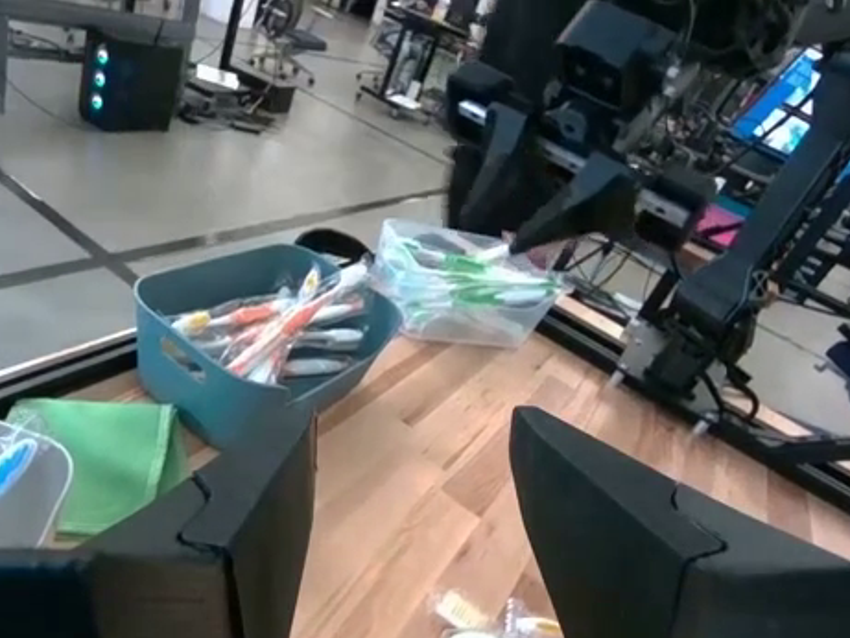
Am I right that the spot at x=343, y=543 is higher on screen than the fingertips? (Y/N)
N.
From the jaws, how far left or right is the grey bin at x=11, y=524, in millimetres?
Left 163 mm.
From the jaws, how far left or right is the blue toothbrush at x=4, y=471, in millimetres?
Left 168 mm.
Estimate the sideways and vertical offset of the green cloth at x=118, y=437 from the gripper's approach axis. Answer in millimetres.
Left 163 mm, down 136 mm.
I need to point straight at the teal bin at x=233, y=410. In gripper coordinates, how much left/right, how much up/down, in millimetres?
Left 94 mm, down 128 mm.
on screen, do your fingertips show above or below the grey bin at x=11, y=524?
Above.
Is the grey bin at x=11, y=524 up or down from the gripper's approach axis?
Down.
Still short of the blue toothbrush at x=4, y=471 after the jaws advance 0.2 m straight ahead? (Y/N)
N.
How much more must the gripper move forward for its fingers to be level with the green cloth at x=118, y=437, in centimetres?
23.7 cm.
